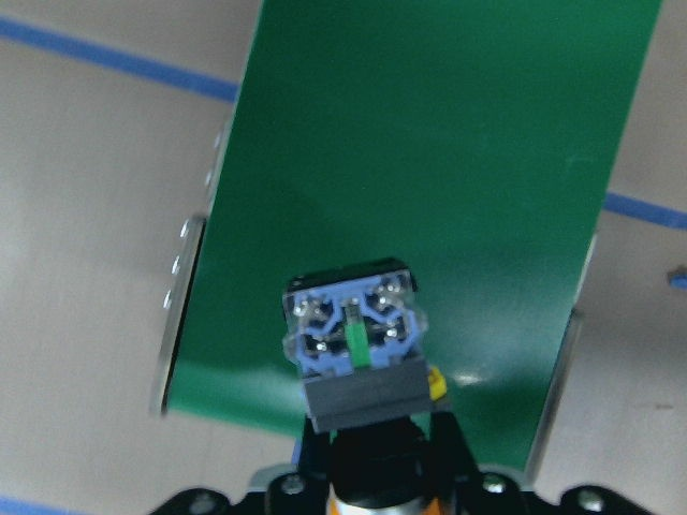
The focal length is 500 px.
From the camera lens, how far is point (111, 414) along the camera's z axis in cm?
26.5

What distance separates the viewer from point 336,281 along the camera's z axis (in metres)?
0.13

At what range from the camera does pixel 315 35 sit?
0.18m

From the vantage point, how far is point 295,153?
0.613 feet

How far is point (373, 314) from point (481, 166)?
3.59 inches

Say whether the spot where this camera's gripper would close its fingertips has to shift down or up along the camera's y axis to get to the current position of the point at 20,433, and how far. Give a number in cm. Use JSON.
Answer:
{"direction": "down", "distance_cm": 3.6}

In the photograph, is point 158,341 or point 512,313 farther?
point 158,341

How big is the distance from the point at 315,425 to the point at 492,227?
10.6 centimetres

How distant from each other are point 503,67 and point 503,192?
0.05m

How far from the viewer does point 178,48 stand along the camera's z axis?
252 millimetres

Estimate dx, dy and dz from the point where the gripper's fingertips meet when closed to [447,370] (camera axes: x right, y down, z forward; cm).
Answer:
(2.8, -1.3, 3.8)

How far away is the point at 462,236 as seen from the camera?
194mm

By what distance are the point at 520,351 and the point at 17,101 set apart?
269 mm

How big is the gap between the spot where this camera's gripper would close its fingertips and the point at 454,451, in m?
0.04

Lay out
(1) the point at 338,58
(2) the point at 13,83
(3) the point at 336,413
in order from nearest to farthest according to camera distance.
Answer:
(3) the point at 336,413
(1) the point at 338,58
(2) the point at 13,83

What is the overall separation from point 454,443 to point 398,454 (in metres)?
0.02

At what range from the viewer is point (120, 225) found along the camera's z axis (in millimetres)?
258

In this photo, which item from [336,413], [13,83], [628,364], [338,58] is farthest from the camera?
[628,364]

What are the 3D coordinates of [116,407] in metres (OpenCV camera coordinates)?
(-0.124, 0.080, 0.265)

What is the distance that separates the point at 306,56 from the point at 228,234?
0.239 feet

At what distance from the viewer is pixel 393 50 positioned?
187 millimetres

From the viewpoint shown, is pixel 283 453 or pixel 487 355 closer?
pixel 487 355

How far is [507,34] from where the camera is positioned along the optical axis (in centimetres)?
18.9

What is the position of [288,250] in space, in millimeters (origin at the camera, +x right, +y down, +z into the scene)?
(-23, -2, 190)

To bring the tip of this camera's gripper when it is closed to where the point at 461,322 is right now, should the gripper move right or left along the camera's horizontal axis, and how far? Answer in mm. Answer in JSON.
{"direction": "right", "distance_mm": 33}

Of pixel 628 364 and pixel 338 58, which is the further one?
pixel 628 364

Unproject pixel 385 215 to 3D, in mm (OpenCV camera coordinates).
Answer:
(15, -16, 191)
